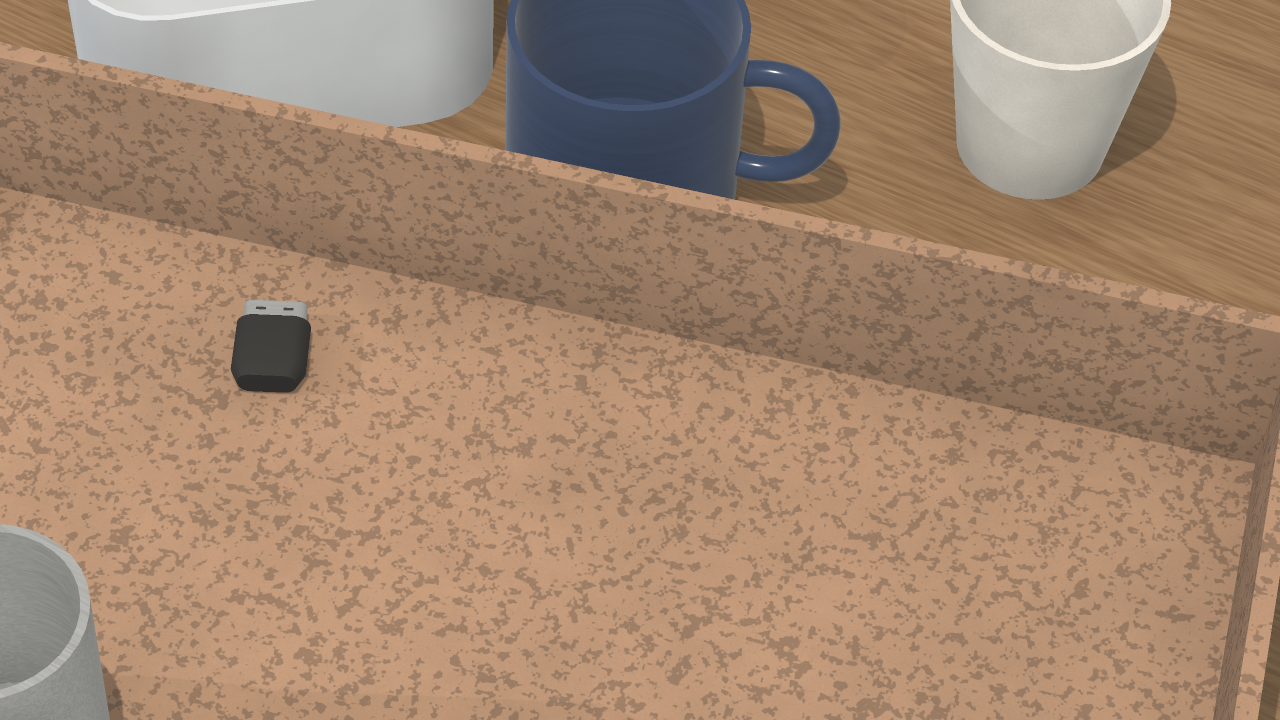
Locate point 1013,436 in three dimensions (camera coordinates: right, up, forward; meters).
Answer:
(0.135, -0.028, 1.147)

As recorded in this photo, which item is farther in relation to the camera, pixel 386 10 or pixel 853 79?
pixel 853 79

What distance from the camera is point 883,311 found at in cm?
113.1

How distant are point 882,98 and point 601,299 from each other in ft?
0.540

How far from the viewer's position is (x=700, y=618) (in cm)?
109.1

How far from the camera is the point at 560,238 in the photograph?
1.146 m

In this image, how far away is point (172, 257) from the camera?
1185 millimetres

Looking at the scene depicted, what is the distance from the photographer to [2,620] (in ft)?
3.381

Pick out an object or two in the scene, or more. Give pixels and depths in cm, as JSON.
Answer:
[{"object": "mug", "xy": [647, 72], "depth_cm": 123.3}]

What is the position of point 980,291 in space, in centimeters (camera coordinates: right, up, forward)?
(11.9, 2.4, 111.1)

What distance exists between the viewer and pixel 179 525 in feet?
3.632

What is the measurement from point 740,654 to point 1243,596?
17.0 cm

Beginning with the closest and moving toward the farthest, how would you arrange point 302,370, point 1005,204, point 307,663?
point 307,663, point 302,370, point 1005,204

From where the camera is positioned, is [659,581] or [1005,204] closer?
[659,581]

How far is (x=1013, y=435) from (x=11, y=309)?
370 millimetres

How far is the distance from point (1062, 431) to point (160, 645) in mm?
332

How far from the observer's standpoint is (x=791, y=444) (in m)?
1.141

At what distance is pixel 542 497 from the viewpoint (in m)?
1.121
